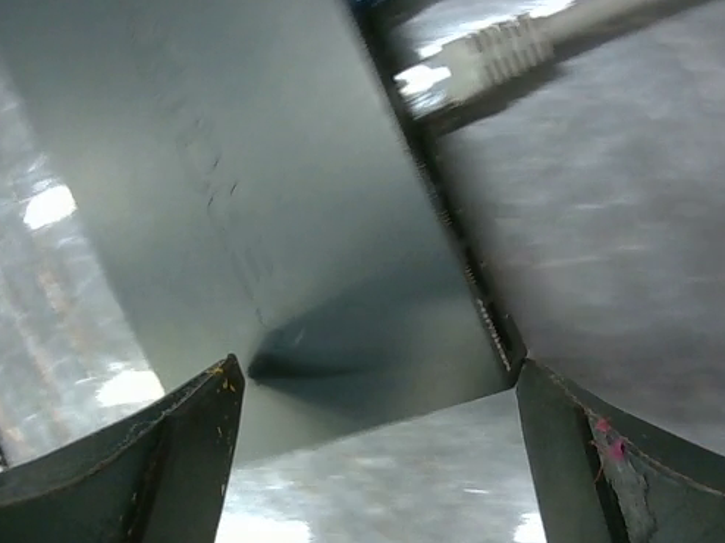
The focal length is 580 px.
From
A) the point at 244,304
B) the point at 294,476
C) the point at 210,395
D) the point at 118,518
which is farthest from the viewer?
the point at 294,476

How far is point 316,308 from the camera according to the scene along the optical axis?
0.474 ft

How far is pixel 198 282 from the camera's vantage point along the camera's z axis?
15.9cm

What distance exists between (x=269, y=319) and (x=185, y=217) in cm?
3.5

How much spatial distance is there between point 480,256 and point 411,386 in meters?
0.039

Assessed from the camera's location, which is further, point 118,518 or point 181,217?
point 181,217

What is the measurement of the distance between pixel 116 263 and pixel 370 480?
101 mm

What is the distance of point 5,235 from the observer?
0.222 metres

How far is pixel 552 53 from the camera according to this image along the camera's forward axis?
0.132 m

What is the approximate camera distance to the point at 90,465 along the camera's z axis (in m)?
0.083

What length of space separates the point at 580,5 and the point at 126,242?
132 millimetres

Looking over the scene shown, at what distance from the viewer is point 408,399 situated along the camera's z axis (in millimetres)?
140

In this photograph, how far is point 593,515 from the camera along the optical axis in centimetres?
9.4

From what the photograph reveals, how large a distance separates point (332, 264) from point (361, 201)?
0.017 m

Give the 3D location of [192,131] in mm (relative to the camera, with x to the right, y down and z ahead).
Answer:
(-43, -35, 148)

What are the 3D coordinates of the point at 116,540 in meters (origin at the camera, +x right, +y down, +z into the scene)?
(-0.035, 0.038, 0.080)

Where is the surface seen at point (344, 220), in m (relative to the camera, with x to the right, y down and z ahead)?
(-0.004, -0.012, 0.137)

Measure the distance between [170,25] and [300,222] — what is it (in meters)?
0.058

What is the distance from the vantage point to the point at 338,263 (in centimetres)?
14.0

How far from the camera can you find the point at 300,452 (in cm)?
18.7

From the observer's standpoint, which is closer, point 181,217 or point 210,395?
point 210,395

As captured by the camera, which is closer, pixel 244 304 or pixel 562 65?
pixel 562 65

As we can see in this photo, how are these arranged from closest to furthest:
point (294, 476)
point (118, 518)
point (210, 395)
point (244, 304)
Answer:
point (118, 518) → point (210, 395) → point (244, 304) → point (294, 476)
